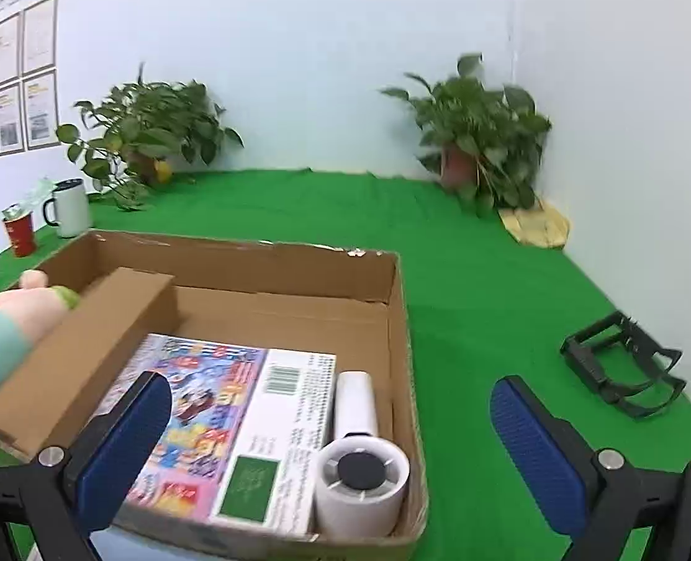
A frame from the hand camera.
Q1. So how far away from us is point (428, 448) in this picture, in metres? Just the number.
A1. 0.293

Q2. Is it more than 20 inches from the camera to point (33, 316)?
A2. no

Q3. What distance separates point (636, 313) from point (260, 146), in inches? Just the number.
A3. 41.5

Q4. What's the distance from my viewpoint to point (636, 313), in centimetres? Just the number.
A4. 46.0

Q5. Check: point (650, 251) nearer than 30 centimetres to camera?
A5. no

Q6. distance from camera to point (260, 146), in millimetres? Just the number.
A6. 1095

